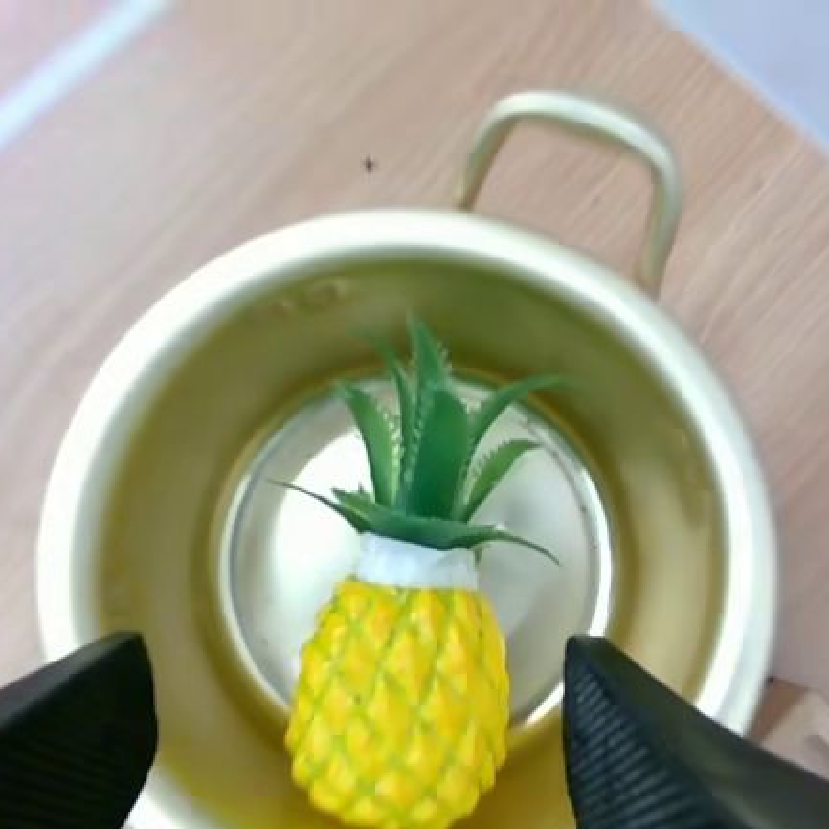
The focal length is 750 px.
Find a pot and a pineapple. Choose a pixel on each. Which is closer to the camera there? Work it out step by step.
Pot: pixel (175, 540), depth ~ 20.5 cm
Pineapple: pixel (401, 707), depth ~ 17.4 cm
Depths: 17.4 < 20.5
Closer: pineapple
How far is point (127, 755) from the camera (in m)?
0.107
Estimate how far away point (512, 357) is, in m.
0.213
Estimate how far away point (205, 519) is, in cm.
22.1
